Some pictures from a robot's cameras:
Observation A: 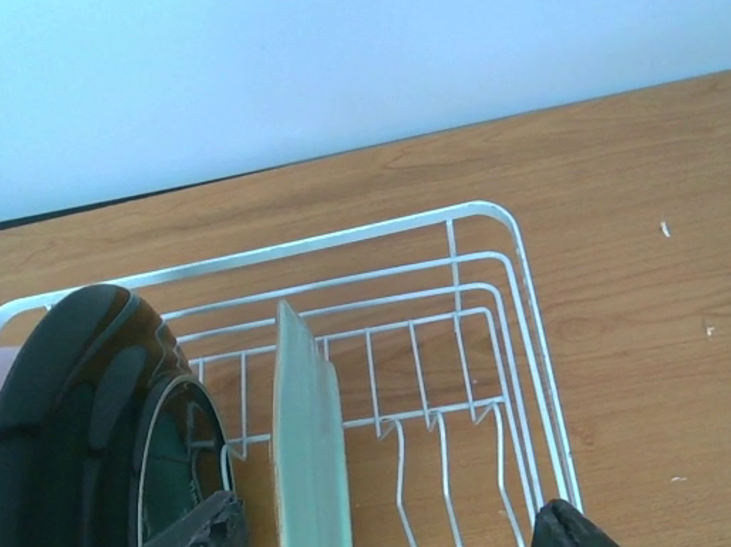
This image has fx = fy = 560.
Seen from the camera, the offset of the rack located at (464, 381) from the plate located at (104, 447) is 5.9 inches right, 0.3 inches up and 6.9 inches forward.
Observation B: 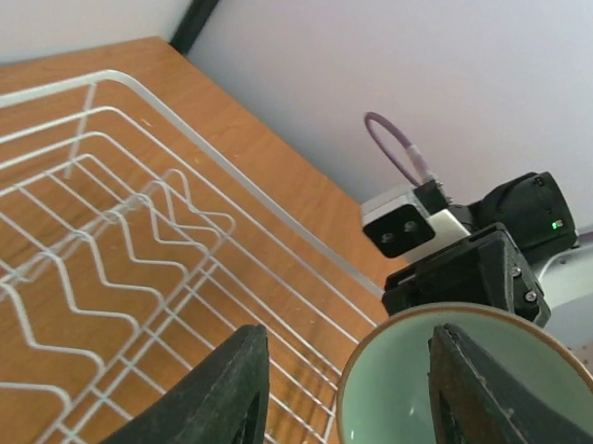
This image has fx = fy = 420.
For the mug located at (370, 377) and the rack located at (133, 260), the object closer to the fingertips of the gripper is the mug.
